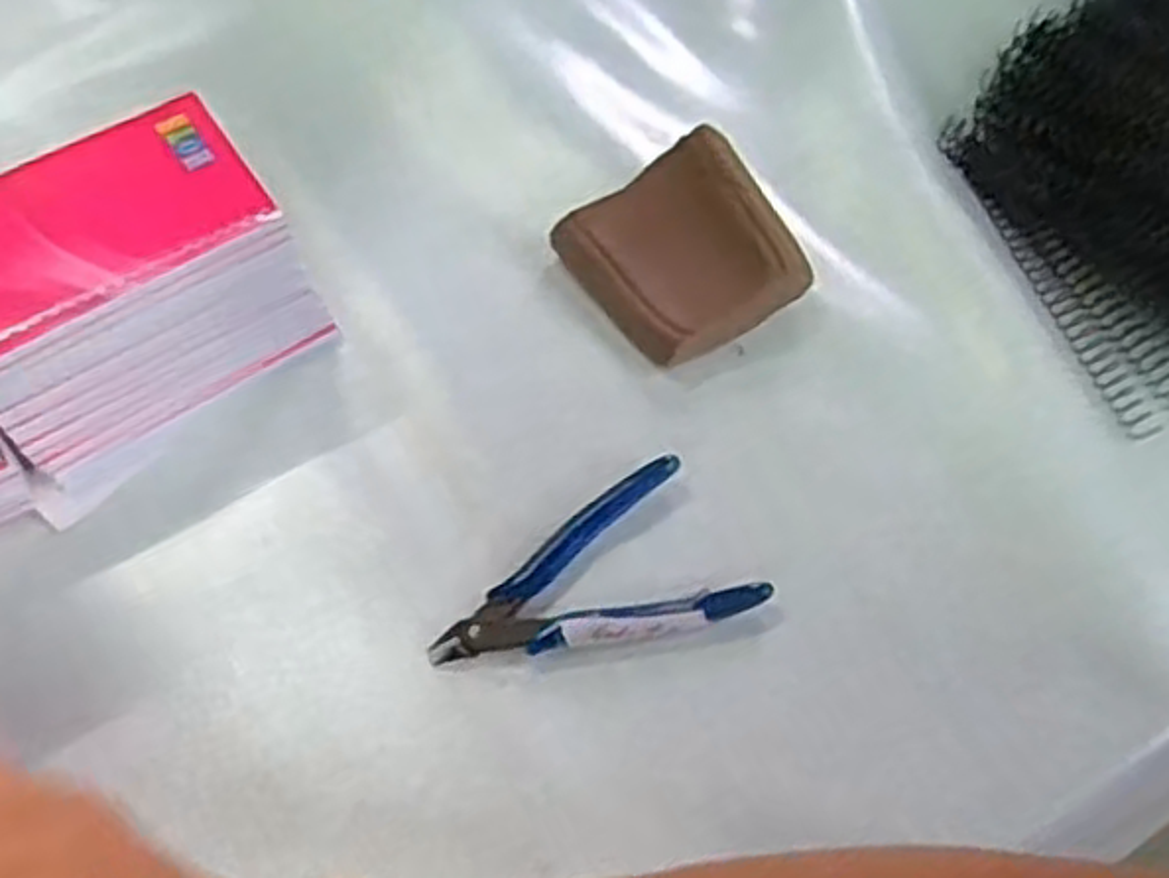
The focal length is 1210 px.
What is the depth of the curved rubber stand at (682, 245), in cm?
52.2
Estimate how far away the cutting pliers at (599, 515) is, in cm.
45.4
